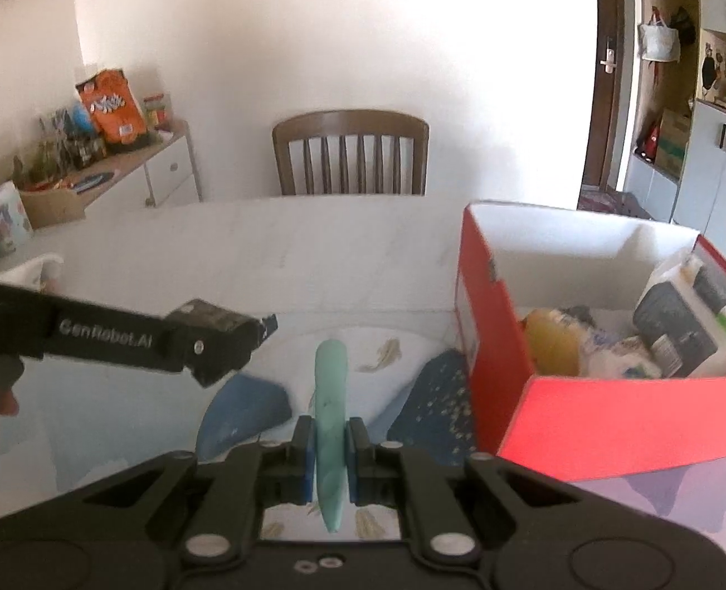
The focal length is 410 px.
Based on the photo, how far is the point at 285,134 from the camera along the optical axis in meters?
1.131

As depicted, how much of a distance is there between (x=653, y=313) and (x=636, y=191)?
2889mm

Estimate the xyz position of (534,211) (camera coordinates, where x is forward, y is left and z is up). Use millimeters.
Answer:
(350, -156, 77)

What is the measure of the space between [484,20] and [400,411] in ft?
3.788

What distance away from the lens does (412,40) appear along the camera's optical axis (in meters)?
1.024

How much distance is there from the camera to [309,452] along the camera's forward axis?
9.9cm

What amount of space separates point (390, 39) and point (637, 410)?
1.150 metres

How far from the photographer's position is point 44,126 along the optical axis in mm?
809

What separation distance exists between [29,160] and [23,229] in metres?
0.277

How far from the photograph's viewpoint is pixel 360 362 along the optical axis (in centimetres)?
35.0

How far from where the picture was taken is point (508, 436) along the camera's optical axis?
0.703 feet

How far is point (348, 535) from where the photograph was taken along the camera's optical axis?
0.224 metres

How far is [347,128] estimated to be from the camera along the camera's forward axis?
1148 millimetres

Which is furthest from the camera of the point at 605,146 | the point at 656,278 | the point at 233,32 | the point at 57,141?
the point at 605,146

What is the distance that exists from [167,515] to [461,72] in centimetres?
127.3

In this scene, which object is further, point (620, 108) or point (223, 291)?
point (620, 108)

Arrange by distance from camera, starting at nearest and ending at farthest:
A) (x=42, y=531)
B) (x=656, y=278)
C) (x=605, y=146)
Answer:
(x=42, y=531), (x=656, y=278), (x=605, y=146)

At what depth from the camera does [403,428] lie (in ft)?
0.963

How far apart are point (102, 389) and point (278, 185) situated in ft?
3.527

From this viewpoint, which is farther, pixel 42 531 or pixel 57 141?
pixel 57 141

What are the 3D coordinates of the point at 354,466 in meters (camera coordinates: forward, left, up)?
(0.096, 0.002, -0.042)

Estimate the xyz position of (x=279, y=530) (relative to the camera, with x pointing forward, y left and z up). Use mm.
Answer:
(224, 50, -146)

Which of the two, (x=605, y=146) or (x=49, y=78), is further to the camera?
(x=605, y=146)
